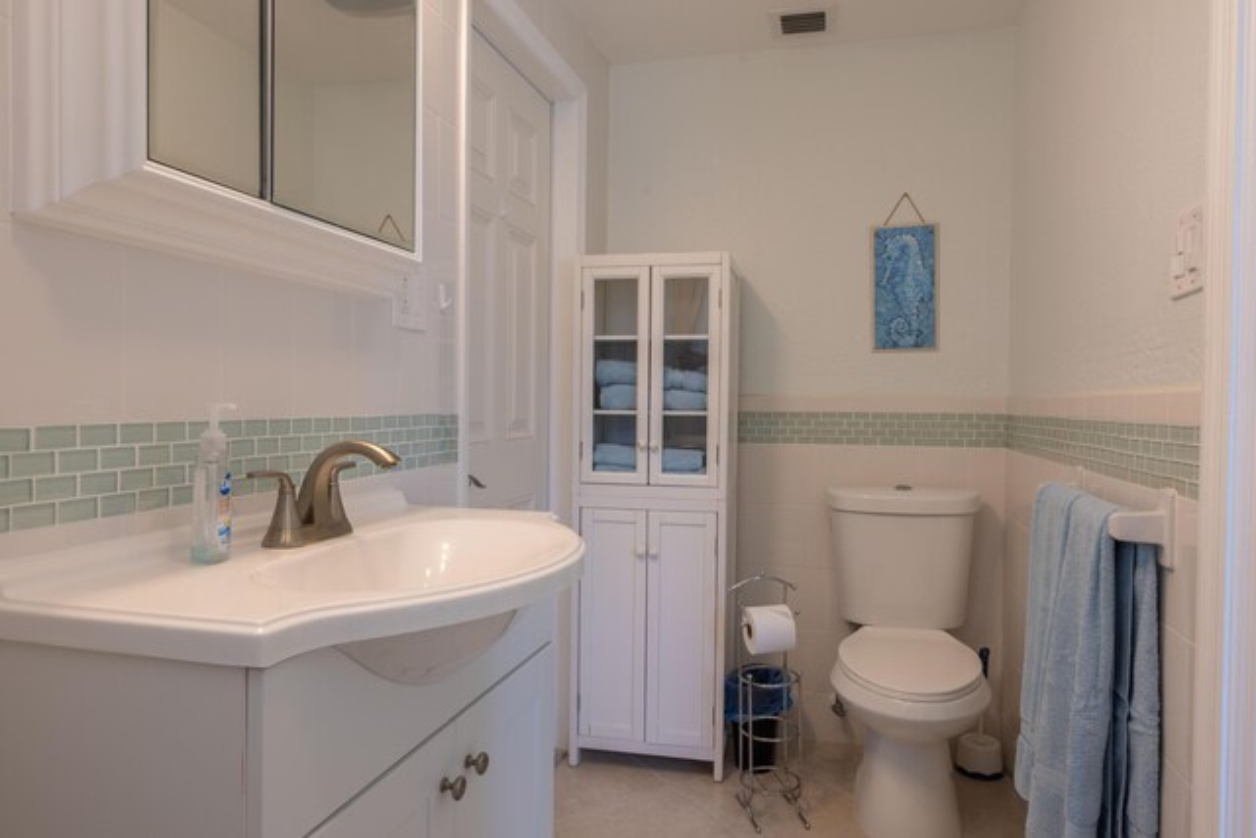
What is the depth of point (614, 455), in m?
2.40
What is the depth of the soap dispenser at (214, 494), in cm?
96.3
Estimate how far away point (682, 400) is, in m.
2.36
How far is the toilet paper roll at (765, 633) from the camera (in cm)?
218.8
